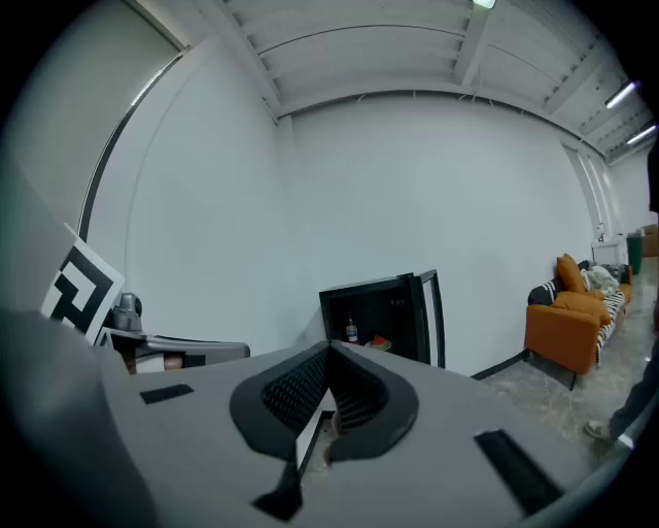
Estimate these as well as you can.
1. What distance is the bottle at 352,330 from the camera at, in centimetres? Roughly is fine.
~84 centimetres.
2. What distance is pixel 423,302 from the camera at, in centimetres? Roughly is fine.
~51 centimetres.
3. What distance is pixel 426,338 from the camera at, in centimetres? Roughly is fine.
~50 centimetres.
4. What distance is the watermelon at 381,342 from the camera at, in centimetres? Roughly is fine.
~78 centimetres.
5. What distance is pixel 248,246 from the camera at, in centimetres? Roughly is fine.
~70 centimetres.
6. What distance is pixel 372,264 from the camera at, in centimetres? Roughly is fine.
~98 centimetres.
